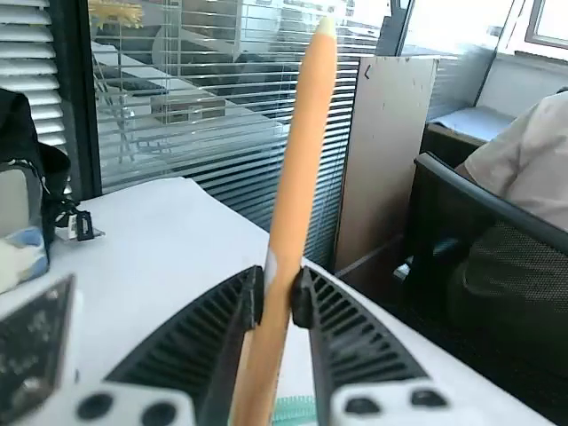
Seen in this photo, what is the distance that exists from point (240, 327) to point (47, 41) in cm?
64.6

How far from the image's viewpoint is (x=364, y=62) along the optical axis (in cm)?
100.5

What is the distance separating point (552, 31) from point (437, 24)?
0.68 metres

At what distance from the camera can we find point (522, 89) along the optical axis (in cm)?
174.4

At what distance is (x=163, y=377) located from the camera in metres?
0.08

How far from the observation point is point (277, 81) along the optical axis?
3.121 ft

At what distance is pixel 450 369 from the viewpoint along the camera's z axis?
0.48 m

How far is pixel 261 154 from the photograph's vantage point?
3.338 ft

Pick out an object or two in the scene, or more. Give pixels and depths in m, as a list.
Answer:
- pencil [296,177]: 0.138 m

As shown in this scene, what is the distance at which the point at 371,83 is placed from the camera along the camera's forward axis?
1.07 meters

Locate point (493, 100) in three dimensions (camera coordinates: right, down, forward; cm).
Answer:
(91.2, -51.0, 182.1)

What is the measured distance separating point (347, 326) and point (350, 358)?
0.01m

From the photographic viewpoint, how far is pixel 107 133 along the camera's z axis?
709 mm

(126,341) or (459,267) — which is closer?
(126,341)

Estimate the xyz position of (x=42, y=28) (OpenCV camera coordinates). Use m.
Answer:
(-0.358, -0.264, 0.570)

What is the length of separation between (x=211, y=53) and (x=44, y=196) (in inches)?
17.49

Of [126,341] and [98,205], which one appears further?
[98,205]

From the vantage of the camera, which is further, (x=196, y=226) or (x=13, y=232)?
(x=196, y=226)
